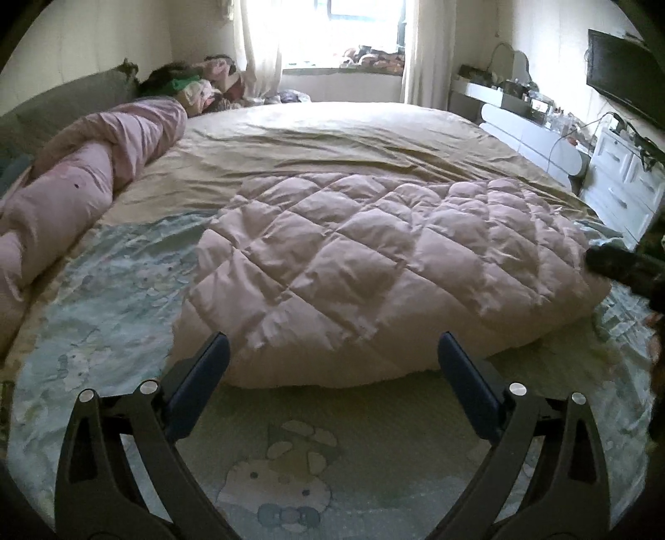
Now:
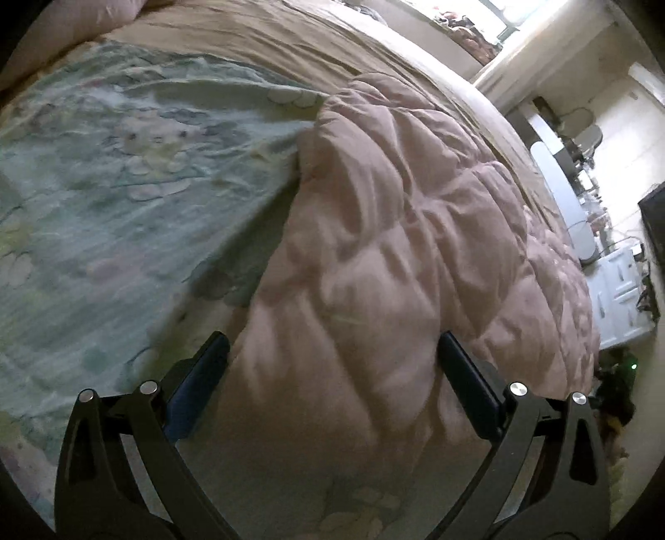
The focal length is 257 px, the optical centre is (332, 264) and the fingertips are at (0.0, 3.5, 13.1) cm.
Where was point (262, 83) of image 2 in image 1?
[199, 222]
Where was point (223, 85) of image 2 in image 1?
[180, 233]
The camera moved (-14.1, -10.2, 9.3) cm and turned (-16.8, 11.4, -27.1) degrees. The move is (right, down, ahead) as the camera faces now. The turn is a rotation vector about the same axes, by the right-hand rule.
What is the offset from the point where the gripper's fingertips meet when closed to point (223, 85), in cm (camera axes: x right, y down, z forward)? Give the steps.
Same point in image 1: (180, 233)
Lens distortion: too large to triangulate
Depth by eye ≈ 19.4 cm
Right of the camera ≈ -10.9 cm
Down from the camera ≈ -18.1 cm
From the fingertips = (right, down, depth) - fingertips = (-10.9, -18.1, 19.4) - (0.0, 3.5, 13.1) = (-10.9, -21.6, 6.3) cm
Would closing now pinch that exact spot? no
